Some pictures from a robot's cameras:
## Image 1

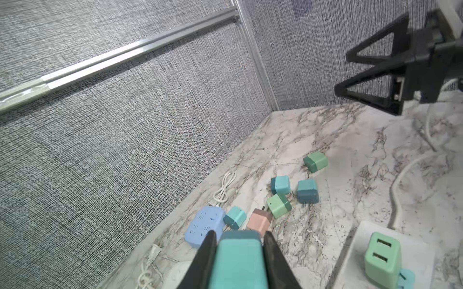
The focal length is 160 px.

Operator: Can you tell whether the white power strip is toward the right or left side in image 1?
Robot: Right
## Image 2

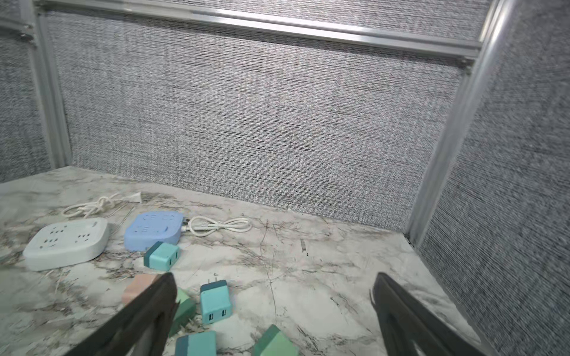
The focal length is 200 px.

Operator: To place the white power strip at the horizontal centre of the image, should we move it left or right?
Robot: Right
